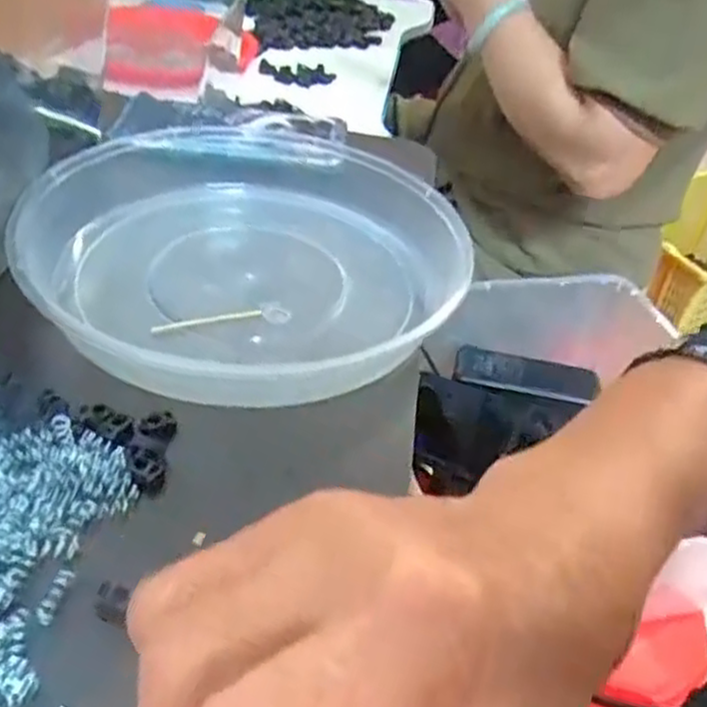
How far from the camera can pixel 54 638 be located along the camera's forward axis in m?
0.25

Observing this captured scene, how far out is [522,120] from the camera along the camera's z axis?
71.5 cm

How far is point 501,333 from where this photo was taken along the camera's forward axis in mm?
757

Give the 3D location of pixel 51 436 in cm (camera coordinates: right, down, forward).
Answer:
(-12.3, 3.4, 30.3)

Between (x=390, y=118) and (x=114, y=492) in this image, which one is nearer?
(x=114, y=492)

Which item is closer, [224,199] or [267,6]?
[224,199]

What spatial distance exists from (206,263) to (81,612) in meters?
0.24

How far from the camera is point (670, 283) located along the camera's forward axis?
156.0 centimetres

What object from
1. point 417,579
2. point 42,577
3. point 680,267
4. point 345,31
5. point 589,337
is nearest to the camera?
point 417,579

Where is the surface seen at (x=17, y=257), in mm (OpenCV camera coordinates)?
(-158, -45, 351)

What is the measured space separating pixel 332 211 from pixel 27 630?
315 mm

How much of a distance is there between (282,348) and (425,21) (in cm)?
98.7

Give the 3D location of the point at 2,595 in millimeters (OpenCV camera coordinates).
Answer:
(-119, 82, 252)

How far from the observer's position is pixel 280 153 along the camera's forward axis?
508 mm

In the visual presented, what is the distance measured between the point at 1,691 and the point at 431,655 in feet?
0.53

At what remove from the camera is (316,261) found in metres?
0.44

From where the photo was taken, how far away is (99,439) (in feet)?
1.01

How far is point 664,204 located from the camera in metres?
0.85

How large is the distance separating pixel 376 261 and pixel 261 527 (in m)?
0.29

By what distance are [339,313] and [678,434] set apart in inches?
8.40

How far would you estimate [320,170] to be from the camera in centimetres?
50.2

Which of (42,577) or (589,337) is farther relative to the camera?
(589,337)

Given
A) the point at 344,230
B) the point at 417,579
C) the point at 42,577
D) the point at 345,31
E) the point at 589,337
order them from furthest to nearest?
the point at 345,31 > the point at 589,337 > the point at 344,230 > the point at 42,577 > the point at 417,579
